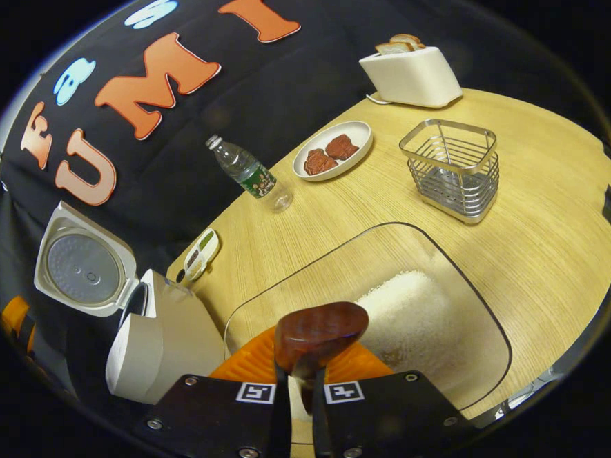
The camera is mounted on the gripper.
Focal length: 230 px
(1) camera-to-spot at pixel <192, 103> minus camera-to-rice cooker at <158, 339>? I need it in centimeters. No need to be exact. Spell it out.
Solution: Thirty-four centimetres
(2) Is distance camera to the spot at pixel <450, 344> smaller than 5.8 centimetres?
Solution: No
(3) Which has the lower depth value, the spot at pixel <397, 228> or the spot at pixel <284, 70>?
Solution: The spot at pixel <397, 228>
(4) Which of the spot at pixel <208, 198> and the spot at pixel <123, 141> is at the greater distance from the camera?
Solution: The spot at pixel <208, 198>
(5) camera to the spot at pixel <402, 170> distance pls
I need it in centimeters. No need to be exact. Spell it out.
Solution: Thirty-four centimetres
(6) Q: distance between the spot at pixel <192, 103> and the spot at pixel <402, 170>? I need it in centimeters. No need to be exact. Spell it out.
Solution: Sixty-four centimetres
